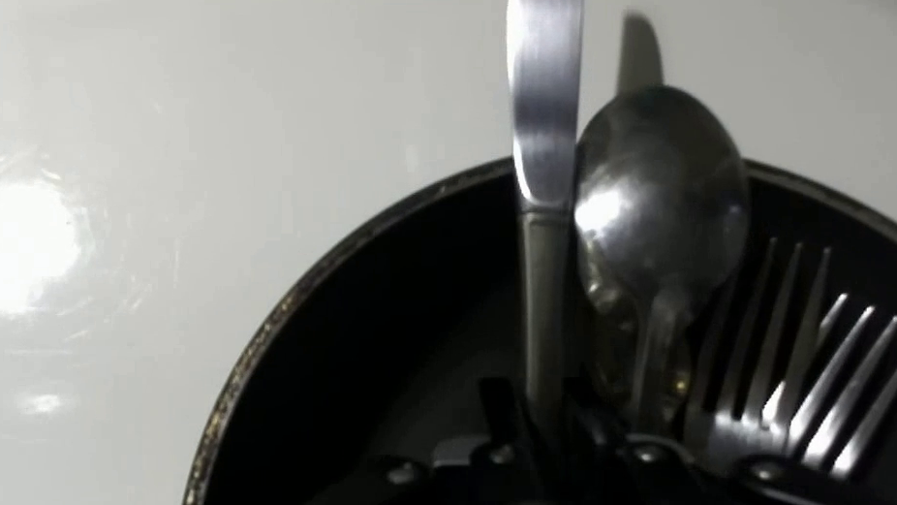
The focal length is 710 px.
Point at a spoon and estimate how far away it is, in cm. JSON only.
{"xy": [662, 182], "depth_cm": 16.3}
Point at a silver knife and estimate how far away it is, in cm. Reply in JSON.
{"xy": [545, 134], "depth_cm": 15.8}
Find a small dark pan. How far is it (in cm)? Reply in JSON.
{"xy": [251, 362], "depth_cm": 15.5}
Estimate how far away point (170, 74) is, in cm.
21.7
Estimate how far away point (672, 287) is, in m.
0.166
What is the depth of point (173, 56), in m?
0.219
